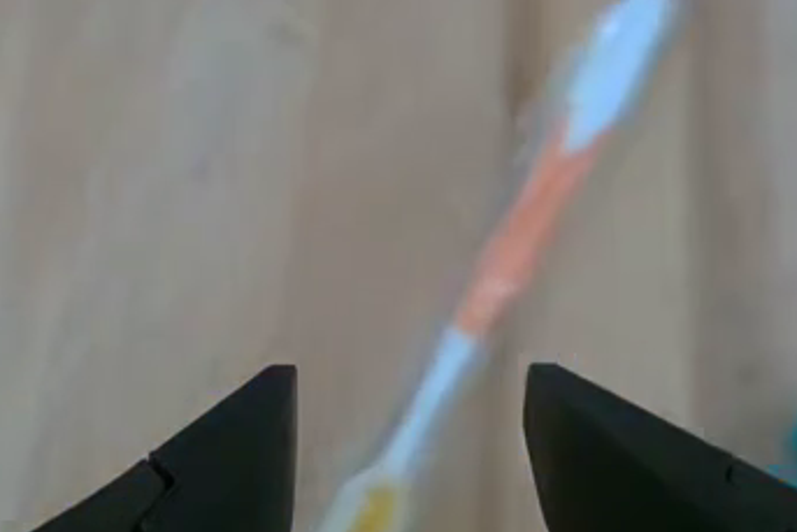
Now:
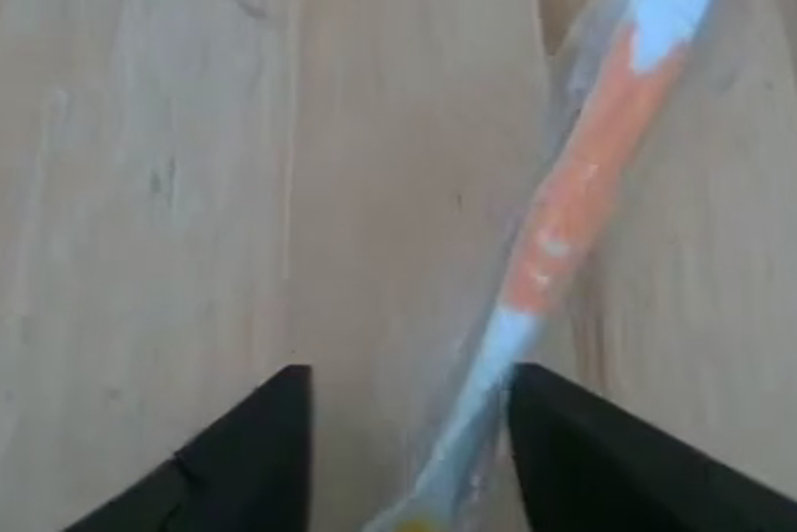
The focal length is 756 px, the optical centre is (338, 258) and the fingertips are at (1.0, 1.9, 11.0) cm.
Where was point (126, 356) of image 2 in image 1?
[165, 325]
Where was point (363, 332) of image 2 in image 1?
[346, 320]
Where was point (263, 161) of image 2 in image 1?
[279, 169]
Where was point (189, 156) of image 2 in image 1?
[221, 158]
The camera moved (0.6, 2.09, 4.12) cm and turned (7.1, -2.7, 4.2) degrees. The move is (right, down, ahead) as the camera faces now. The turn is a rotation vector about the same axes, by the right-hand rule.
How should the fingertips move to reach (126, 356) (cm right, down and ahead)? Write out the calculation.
In image 1: (165, 325)
Lens distortion: small
Without the rotation = (165, 325) rotated by (-7.1, 2.7, -4.2) degrees = (208, 431)
Disparity in x = 208 - 126 = 82 px
Pixels from centre = 208 - 338 = -130 px
Depth = (focal length * move right - pixels from centre * move ahead) / disparity = (756 * 0.6 - (-130) * 4.12) / 82 = (453.6 - (-535.6)) / 82 = 989.2 / 82 = 12.1 cm
Right of the camera = (x - centre x) * depth / focal length = (126 - 338) * 12.1 / 756 = -3.4 cm
Down from the camera = (y - centre y) * depth / focal length = (356 - 258) * 12.1 / 756 = 1.6 cm
From the fingertips = (right, down, depth) - fingertips = (-3.4, 1.6, 12.1) - (1.0, 1.9, 11.0) = (-4.4, -0.3, 1.1) cm
Between the fingers? maybe
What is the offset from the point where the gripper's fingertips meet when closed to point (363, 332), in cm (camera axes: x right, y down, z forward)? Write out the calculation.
In image 1: (346, 320)
Lens distortion: small
Without the rotation = (346, 320) rotated by (-7.1, 2.7, -4.2) degrees = (390, 414)
Disparity in y = 414 - 332 = 82 px
Pixels from centre = 414 - 258 = 156 px
Depth = (focal length * move down - pixels from centre * move ahead) / disparity = (756 * 2.09 - 156 * 4.12) / 82 = (1580.04 - 642.72) / 82 = 937.32 / 82 = 11.4 cm
Right of the camera = (x - centre x) * depth / focal length = (363 - 338) * 11.4 / 756 = 0.4 cm
Down from the camera = (y - centre y) * depth / focal length = (332 - 258) * 11.4 / 756 = 1.1 cm
From the fingertips = (right, down, depth) - fingertips = (0.4, 1.1, 11.4) - (1.0, 1.9, 11.0) = (-0.6, -0.8, 0.4) cm
Between the fingers? maybe
